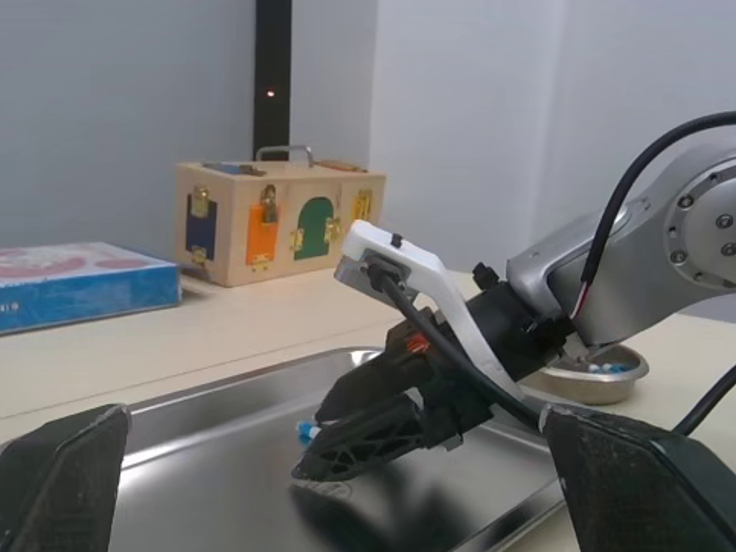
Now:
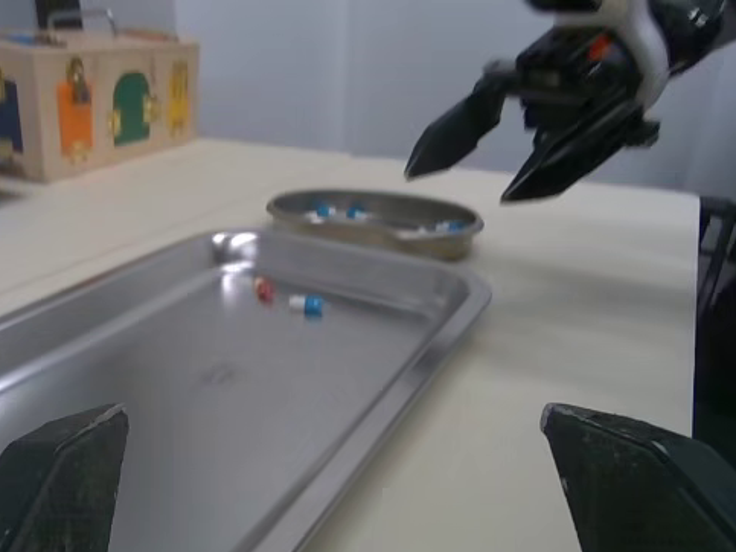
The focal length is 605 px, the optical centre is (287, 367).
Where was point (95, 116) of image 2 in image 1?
[280, 233]
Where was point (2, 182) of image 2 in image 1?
[192, 283]
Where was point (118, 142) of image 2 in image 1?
[297, 256]
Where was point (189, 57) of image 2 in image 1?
[375, 186]
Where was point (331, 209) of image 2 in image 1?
hidden
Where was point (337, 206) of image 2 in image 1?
hidden
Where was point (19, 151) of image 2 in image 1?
[210, 259]
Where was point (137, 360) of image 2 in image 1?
[253, 458]
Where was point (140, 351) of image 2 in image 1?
[259, 450]
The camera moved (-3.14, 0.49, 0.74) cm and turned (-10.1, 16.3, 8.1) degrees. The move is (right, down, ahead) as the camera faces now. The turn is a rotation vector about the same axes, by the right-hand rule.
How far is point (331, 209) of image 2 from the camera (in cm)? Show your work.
Match in image 1: hidden, so can't triangulate
Depth by eye ≈ 54.0 cm
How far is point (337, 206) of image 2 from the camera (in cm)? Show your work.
Match in image 1: hidden, so can't triangulate
Depth by eye ≈ 54.1 cm
